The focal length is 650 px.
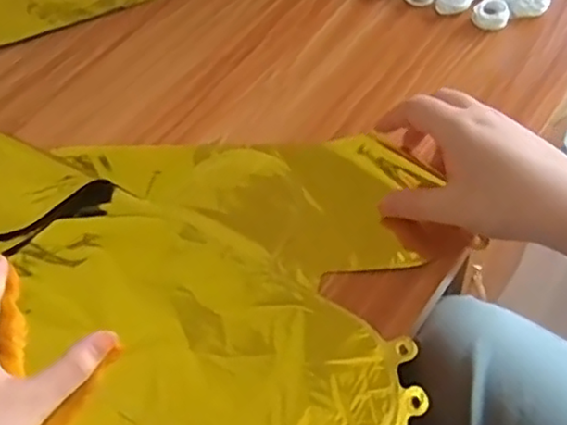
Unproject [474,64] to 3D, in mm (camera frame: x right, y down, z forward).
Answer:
(160, -124, 532)

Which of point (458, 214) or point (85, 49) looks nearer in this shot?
point (458, 214)

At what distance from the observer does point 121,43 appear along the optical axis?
561 mm

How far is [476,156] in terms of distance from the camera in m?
0.378

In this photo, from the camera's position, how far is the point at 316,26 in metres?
0.539

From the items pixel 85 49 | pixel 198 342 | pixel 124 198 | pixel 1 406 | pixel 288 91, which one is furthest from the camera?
pixel 85 49

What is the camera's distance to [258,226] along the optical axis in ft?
1.458

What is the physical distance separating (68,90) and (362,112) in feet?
0.795

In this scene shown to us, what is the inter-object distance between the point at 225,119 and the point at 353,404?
0.245 meters

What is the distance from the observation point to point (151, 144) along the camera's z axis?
1.621 ft

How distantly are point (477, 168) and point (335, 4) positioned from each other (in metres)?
0.244

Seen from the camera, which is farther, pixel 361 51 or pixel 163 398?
pixel 361 51

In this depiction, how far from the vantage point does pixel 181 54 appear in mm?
546

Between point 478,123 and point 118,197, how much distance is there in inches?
9.97

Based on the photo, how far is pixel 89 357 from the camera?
386 mm

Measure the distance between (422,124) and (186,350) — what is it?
0.201m

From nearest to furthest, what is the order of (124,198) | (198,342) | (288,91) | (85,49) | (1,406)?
1. (1,406)
2. (198,342)
3. (124,198)
4. (288,91)
5. (85,49)

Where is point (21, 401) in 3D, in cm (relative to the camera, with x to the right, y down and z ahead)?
(-14.3, 10.3, 36.1)

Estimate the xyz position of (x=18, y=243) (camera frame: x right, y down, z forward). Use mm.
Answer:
(-181, 21, 451)

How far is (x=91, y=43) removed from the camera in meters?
0.570

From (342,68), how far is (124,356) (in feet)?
0.902

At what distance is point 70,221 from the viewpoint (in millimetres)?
456

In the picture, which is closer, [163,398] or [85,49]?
[163,398]
